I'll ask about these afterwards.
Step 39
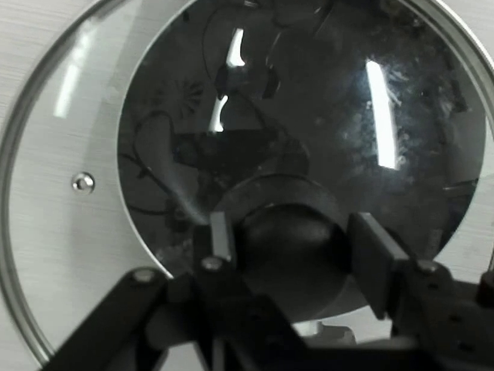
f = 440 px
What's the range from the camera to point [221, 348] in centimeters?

10.0

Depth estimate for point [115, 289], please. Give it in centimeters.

11.0

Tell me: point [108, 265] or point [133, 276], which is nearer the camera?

point [133, 276]

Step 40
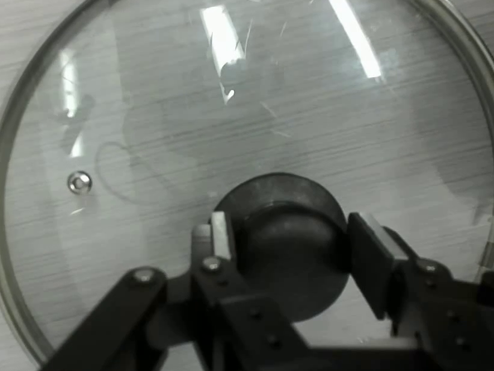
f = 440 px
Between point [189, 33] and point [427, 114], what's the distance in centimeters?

12.4

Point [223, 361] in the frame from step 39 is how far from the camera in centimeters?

10.2

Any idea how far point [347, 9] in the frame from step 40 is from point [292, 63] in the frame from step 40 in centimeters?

3.5

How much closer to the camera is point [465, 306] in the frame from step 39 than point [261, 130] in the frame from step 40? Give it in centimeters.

11.3

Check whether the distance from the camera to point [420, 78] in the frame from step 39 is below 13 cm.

no

